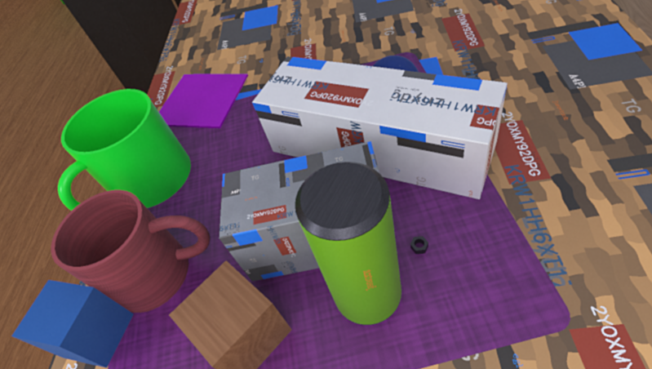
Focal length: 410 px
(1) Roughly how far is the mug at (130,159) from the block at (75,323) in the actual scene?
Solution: Roughly 14.9 centimetres
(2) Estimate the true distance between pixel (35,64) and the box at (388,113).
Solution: Roughly 249.0 centimetres
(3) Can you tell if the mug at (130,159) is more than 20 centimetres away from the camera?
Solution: Yep
